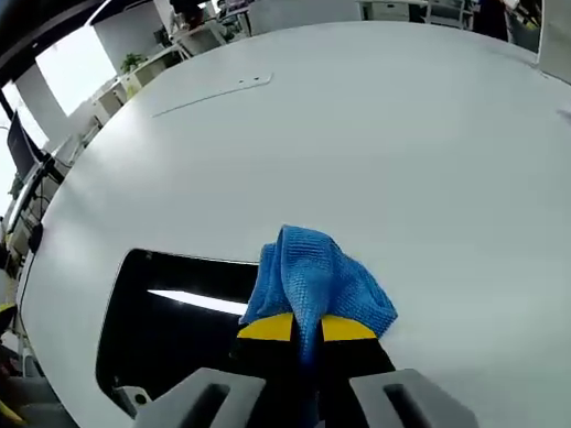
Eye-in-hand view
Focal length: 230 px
What's the front-to-back distance from the point at (158, 303) to the table seen at (369, 109), relative to the camera? Use centimeters.
8.4 cm
So how far is the table seen at (369, 109) from the cloth seen at (313, 280)? Use centimeters.
22.4 cm
Which is closest to the camera between the point at (327, 17) and the cloth seen at (313, 280)?
the cloth seen at (313, 280)
How far off is the point at (273, 206) from whoever took this picture? Use centimeters.
19.1 cm
